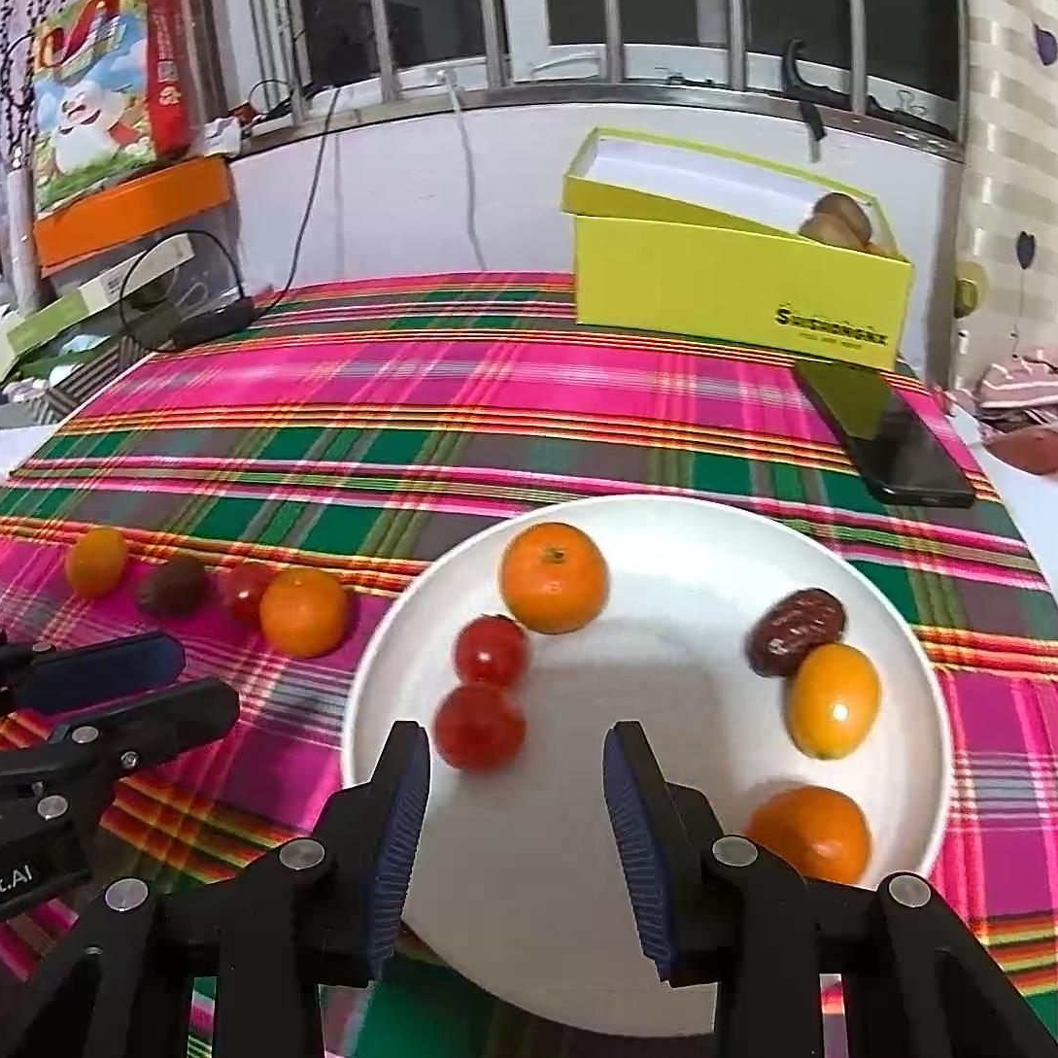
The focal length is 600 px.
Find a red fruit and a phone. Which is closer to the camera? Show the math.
Red fruit: pixel (491, 648), depth ≈ 19.6 cm
Phone: pixel (905, 468), depth ≈ 27.8 cm
Depths: 19.6 < 27.8
Closer: red fruit
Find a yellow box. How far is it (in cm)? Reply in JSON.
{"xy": [685, 231], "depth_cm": 37.1}
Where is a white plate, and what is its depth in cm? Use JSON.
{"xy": [517, 894], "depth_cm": 15.7}
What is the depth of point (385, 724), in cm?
18.6
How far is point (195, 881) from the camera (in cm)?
16.4
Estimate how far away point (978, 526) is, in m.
0.26
